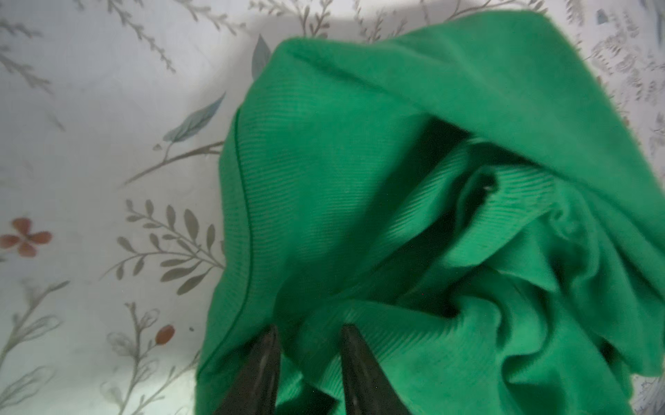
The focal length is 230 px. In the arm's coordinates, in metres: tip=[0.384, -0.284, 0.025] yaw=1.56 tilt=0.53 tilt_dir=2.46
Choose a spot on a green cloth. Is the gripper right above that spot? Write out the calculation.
Green cloth: at (444, 203)
Spot straight below the gripper: (311, 339)
Error right in the image ≈ 0.061 m
Error up in the image ≈ 0.051 m
Image right, in the arm's axes = (cos(yaw), sin(yaw)) = (cos(1.56), sin(1.56)) = (0.011, 1.000)
Image up, in the arm's axes = (-sin(yaw), cos(yaw)) = (-1.000, 0.011)
Move = error right × image right + error up × image up = 0.061 × (0.011, 1.000) + 0.051 × (-1.000, 0.011) = (-0.050, 0.062) m
Target = tip + move = (0.384, -0.284) + (-0.050, 0.062) = (0.334, -0.222) m
Distance to move = √((-0.050)² + 0.062²) = 0.080 m
Lined up (within 0.02 m)? 0.080 ≥ 0.02, so no
